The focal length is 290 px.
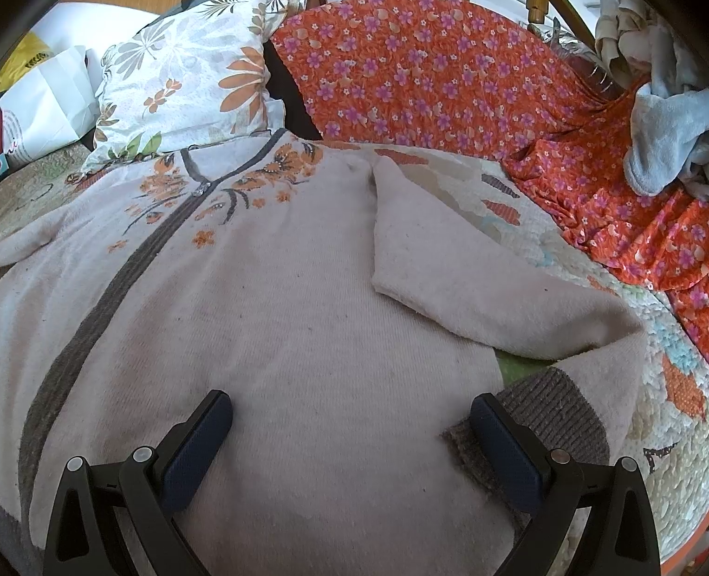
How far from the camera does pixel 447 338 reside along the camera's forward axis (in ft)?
0.422

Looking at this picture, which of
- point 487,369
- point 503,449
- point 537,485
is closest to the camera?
point 537,485

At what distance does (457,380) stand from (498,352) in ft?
0.103

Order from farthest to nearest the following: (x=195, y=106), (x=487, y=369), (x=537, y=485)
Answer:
(x=195, y=106)
(x=487, y=369)
(x=537, y=485)

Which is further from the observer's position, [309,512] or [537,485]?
[309,512]

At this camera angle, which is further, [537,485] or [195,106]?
[195,106]

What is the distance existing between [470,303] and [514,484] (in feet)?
0.296

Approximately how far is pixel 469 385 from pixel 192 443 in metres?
0.107

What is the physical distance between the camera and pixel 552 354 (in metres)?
0.116

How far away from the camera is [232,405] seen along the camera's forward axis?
96 mm

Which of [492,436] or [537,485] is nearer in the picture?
[537,485]

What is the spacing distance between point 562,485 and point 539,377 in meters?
0.063

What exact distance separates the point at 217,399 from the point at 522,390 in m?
0.115

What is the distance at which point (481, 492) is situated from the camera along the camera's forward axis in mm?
75

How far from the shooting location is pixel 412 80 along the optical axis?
0.442 m

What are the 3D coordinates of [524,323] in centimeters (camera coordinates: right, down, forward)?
(8.2, 1.6, 12.0)

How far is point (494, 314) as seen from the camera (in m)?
0.127

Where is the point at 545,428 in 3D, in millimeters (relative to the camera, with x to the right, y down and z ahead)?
(73, 51, 81)

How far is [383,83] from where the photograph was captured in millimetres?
450

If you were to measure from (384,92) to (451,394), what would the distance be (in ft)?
1.794

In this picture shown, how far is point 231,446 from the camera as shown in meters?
0.084

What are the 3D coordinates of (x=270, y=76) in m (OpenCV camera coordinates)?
(-0.148, -0.386, 0.397)

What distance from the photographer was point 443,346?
125 mm
